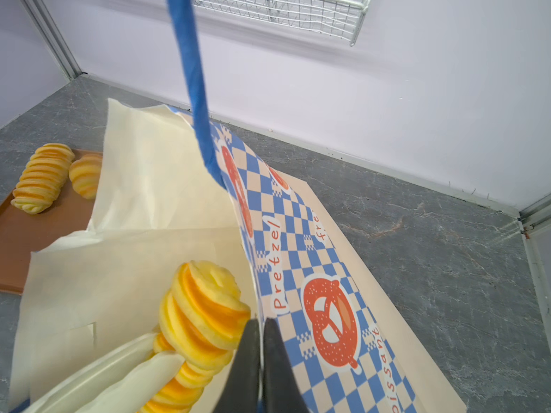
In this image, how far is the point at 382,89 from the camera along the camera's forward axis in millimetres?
443

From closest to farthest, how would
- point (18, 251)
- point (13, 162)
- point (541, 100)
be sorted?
point (18, 251) → point (541, 100) → point (13, 162)

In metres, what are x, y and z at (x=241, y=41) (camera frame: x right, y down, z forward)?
(-0.068, -0.306, 0.456)

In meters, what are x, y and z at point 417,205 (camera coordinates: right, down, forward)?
(0.279, -0.002, 0.492)

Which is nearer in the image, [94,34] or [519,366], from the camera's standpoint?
[519,366]

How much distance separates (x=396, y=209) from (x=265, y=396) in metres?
0.48

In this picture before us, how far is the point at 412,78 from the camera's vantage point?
0.42 meters

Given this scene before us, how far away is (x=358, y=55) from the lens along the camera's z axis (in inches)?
16.36

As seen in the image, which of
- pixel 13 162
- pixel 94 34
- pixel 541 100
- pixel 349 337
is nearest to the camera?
pixel 349 337

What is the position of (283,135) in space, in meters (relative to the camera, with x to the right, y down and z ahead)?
(0.017, -0.164, 0.576)

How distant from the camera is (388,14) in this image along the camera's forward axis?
1.192 feet

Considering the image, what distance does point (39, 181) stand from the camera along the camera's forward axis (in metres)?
0.39

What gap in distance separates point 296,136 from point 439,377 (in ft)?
1.55

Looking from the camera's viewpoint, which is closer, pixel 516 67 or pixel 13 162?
pixel 516 67

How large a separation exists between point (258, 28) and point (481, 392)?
2.053 ft

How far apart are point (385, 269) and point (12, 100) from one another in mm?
937

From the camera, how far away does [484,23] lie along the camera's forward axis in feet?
1.12

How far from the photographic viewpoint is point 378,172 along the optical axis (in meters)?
0.53

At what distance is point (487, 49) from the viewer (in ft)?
1.18

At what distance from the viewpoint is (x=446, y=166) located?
518 mm

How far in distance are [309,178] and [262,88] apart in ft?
0.70

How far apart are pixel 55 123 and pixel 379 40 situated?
70.5cm

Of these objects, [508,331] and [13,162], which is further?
[13,162]
